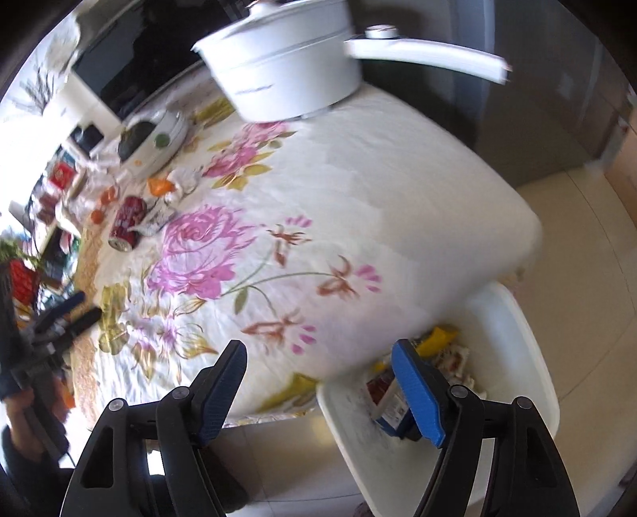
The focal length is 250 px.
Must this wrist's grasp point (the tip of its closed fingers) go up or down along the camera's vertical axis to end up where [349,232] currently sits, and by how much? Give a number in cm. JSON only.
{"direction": "up", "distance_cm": 7.8}

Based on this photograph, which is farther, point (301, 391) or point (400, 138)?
point (400, 138)

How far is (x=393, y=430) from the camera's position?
12.53 inches

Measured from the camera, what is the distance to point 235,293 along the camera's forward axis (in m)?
0.22

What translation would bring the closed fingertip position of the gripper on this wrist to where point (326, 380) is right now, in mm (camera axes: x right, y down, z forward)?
(3, 42, 49)

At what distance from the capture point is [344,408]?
0.24 meters

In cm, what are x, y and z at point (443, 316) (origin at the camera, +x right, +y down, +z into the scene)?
(9.7, 2.9, 17.4)

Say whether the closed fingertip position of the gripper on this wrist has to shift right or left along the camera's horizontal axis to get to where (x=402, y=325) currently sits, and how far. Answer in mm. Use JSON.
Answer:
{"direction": "right", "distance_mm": 60}

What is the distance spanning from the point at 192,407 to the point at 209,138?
1.468 ft

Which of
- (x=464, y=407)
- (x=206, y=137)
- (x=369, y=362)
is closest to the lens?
(x=464, y=407)

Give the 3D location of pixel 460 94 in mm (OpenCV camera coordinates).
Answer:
(230, -303, 265)

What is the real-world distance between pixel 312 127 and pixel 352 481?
2.105ft

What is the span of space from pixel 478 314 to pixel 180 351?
1.152 feet

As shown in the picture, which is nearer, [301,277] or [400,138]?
[301,277]

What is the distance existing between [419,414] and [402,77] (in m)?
0.61

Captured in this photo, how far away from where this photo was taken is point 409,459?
12.33 inches

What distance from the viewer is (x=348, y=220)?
21.8cm

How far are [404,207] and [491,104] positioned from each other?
267 mm

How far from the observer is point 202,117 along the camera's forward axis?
0.41 meters

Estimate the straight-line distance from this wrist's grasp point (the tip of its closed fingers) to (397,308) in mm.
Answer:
77

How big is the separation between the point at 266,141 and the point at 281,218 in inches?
6.04

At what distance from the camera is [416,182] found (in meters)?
0.21

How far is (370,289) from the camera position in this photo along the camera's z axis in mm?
190

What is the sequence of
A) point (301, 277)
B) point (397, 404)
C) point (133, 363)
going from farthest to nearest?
point (397, 404), point (133, 363), point (301, 277)

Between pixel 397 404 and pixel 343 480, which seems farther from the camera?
pixel 343 480

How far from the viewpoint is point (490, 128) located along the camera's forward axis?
0.27 meters

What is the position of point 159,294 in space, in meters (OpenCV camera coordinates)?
(-0.204, 0.018, 0.262)
